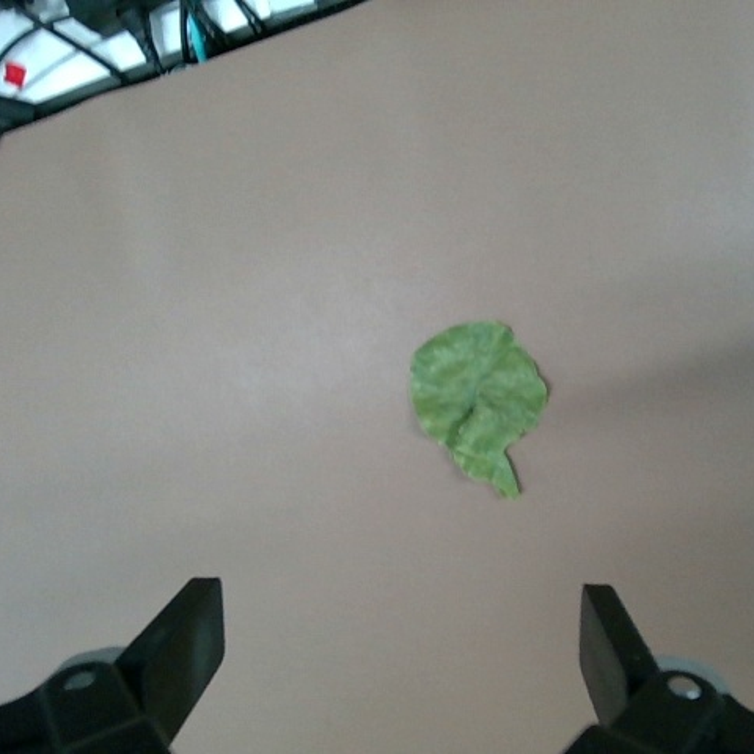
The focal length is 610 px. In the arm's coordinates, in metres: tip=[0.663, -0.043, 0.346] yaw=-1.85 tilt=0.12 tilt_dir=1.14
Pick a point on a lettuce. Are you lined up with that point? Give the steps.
Lettuce: pixel (476, 401)
Going straight down, the gripper lands at: (478, 430)
Error right in the image ≈ -0.002 m
Error up in the image ≈ 0.023 m
Image right, in the arm's axes = (cos(yaw), sin(yaw)) = (cos(-1.85), sin(-1.85)) = (-0.276, -0.961)
Image up, in the arm's axes = (-sin(yaw), cos(yaw)) = (0.961, -0.276)
Move = error right × image right + error up × image up = -0.002 × (-0.276, -0.961) + 0.023 × (0.961, -0.276) = (0.023, -0.004) m
Goal = tip + move = (0.663, -0.043) + (0.023, -0.004) = (0.686, -0.047) m
Length of the move = √(0.023² + (-0.004)²) = 0.023 m
Lined up (within 0.02 m)? 0.023 ≥ 0.02, so no
